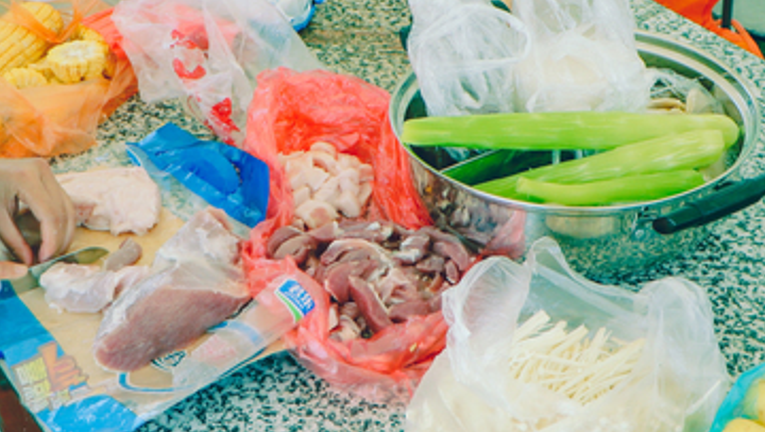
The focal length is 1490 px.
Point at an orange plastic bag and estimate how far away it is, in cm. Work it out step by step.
Location: (392, 201)
Opposite edges: (307, 73), (379, 396)
Size in pixels = √((379 - 307)² + (396 - 73)²) = 331 px
Physical size ≈ 29.0 cm
Distance = focal length · physical size / size in pixels = 1490 · 29.0 / 331 = 130.5 cm
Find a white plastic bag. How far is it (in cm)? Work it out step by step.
Location: (559, 426)
Opposite edges: (406, 413), (725, 375)
Size in pixels = √((725 - 406)² + (413 - 375)²) = 321 px
Physical size ≈ 22.3 cm
Distance = focal length · physical size / size in pixels = 1490 · 22.3 / 321 = 103.5 cm
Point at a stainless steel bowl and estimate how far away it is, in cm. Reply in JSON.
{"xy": [615, 220], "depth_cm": 116.3}
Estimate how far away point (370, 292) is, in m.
1.17
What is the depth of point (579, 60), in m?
1.30
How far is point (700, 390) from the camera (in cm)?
103.9
